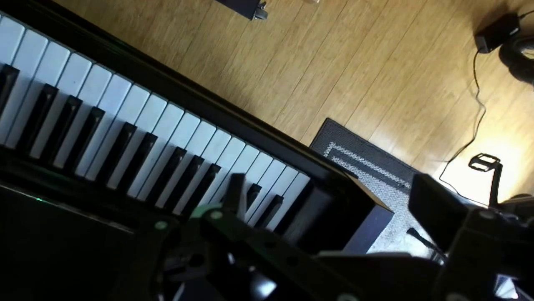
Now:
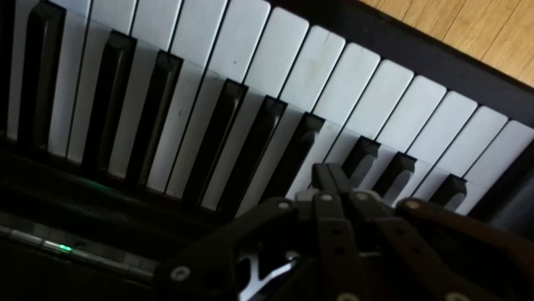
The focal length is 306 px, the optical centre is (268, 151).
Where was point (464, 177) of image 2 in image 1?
[282, 196]
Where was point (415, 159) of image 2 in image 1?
[261, 187]
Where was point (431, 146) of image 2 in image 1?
[267, 181]
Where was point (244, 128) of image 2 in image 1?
[182, 168]
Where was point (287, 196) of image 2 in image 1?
[201, 202]
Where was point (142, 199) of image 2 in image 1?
[125, 201]
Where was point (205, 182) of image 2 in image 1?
[159, 193]
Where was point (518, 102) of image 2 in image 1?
[304, 164]
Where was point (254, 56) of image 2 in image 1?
[190, 138]
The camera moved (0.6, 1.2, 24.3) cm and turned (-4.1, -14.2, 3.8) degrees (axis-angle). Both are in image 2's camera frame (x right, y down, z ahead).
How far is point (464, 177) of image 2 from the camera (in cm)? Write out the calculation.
Same point in image 1: (282, 196)
Lens distortion: small
Corrected for the turn = (282, 196) rotated by (4.1, 14.2, -3.8) degrees = (362, 172)
Shift in x = 362 - 464 = -102 px
Pixels from centre = 362 - 268 = 94 px
Depth = (focal length · move right - pixels from centre · move ahead) / shift = (306 · 0.6 - 94 · 24.3) / (-102) = (183.6 - 2284.2) / (-102) = -2100.6 / (-102) = 20.6 cm
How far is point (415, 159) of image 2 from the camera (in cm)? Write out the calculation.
Same point in image 1: (261, 187)
Lens distortion: small
Corrected for the turn = (261, 187) rotated by (4.1, 14.2, -3.8) degrees = (340, 163)
Shift in x = 340 - 415 = -75 px
Pixels from centre = 340 - 268 = 72 px
Depth = (focal length · move right - pixels from centre · move ahead) / shift = (306 · 0.6 - 72 · 24.3) / (-75) = (183.6 - 1749.6) / (-75) = -1566 / (-75) = 20.9 cm
